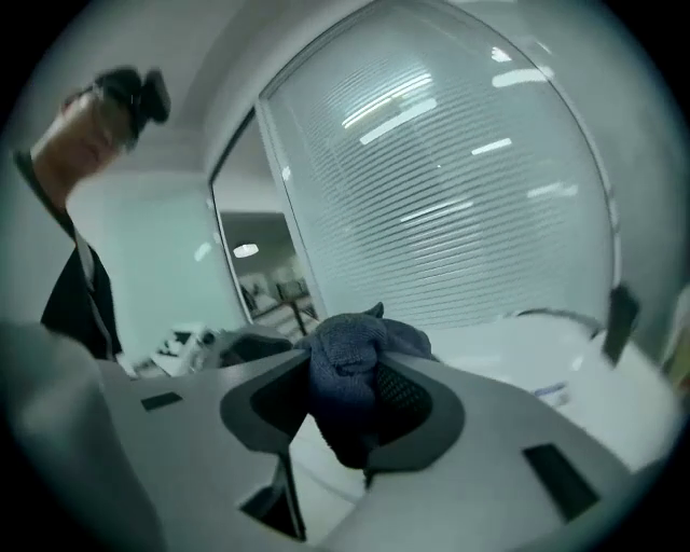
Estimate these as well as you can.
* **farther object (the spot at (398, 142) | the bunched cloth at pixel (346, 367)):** the spot at (398, 142)
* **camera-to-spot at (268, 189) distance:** 186.3 cm
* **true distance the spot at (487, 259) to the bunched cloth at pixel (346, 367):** 49.1 cm
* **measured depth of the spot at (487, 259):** 36.6 cm
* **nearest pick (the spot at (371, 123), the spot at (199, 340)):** the spot at (199, 340)
